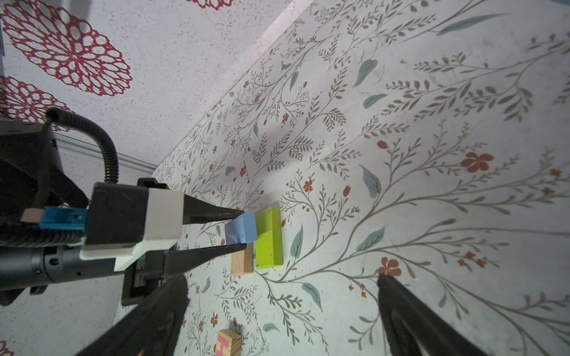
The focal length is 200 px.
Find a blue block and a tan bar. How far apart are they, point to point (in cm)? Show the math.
Blue block: pixel (242, 229), depth ≈ 21.4 cm
Tan bar: pixel (242, 262), depth ≈ 24.5 cm
Difference in the image plane ≈ 4.6 cm
Depth difference = 24.5 - 21.4 = 3.1 cm
Total distance = sqrt(difference in the image plane^2 + depth difference^2) = sqrt(4.6^2 + 3.1^2) = 5.5 cm
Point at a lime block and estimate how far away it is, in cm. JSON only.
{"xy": [269, 239], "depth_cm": 22.3}
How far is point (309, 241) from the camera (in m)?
0.204
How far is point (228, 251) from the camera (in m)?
0.204
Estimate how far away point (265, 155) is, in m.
0.299
